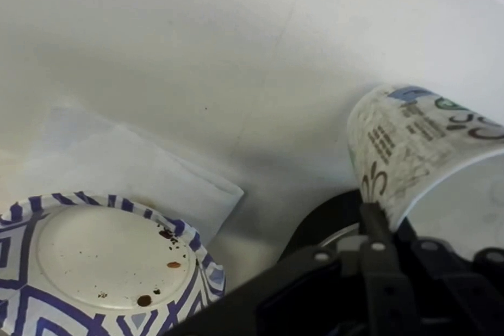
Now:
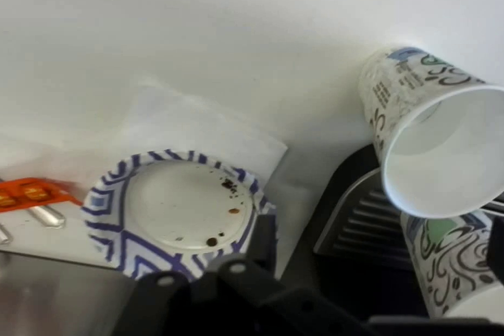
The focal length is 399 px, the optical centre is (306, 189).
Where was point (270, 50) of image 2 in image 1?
[225, 74]
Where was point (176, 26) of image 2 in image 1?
[101, 34]
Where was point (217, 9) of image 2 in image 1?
[157, 17]
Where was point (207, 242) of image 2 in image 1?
[139, 300]
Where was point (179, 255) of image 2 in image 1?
[101, 316]
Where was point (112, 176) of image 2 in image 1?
[3, 223]
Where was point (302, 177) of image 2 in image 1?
[261, 227]
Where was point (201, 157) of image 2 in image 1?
[125, 203]
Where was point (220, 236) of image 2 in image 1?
[155, 294]
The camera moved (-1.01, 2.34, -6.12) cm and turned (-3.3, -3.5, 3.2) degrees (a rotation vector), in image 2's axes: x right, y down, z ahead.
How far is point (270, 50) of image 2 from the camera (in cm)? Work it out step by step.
Match in image 1: (225, 74)
Lens distortion: small
Without the rotation = (225, 74) rotated by (3.3, 3.5, -3.2) degrees = (242, 54)
Shift in x = 242 - 270 = -28 px
Pixels from centre = 242 - 306 = -64 px
Depth = (focal length · move right - pixels from centre · move ahead) / shift = (399 · (-1.01) - (-64) · (-6.12)) / (-28) = (-402.99 - 391.68) / (-28) = -794.67 / (-28) = 28.4 cm
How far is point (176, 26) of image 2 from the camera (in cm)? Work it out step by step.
Match in image 1: (101, 34)
Lens distortion: small
Without the rotation = (101, 34) rotated by (3.3, 3.5, -3.2) degrees = (118, 23)
Shift in x = 118 - 176 = -58 px
Pixels from centre = 118 - 306 = -188 px
Depth = (focal length · move right - pixels from centre · move ahead) / shift = (399 · (-1.01) - (-188) · (-6.12)) / (-58) = (-402.99 - 1150.56) / (-58) = -1553.55 / (-58) = 26.8 cm
